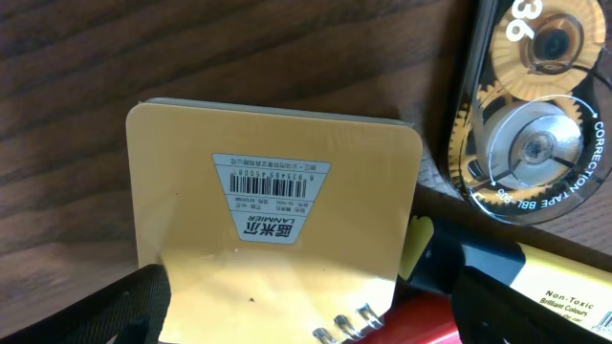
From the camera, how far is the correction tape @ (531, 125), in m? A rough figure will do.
0.09 meters

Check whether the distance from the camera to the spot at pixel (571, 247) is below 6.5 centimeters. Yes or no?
no

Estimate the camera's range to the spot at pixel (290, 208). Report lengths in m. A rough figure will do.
0.09 meters

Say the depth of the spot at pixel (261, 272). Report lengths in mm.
94 millimeters

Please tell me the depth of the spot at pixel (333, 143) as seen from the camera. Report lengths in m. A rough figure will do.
0.08 meters

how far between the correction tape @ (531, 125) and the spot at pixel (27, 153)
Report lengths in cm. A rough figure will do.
15 centimeters

